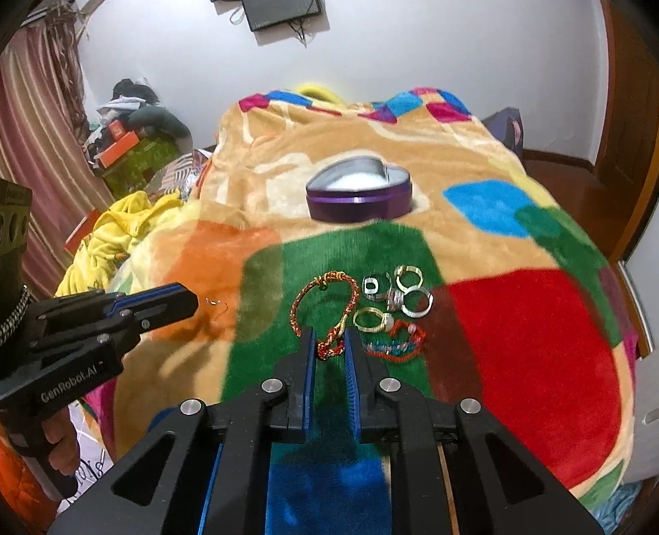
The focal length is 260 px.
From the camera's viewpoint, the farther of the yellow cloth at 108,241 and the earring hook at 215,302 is the yellow cloth.
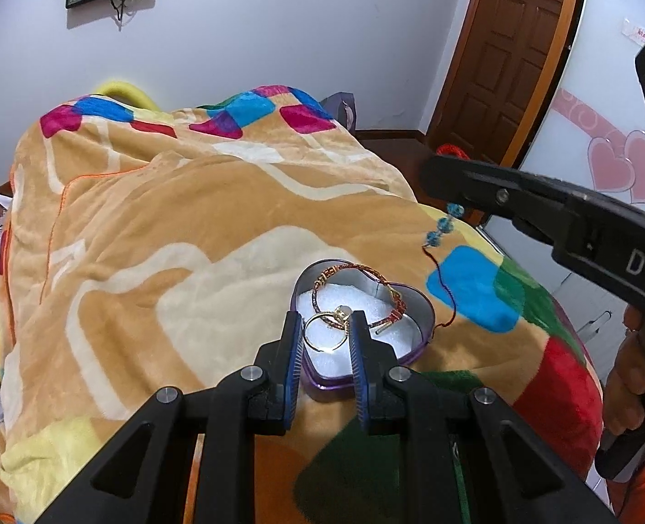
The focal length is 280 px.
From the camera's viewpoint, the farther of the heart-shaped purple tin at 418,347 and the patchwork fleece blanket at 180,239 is the patchwork fleece blanket.
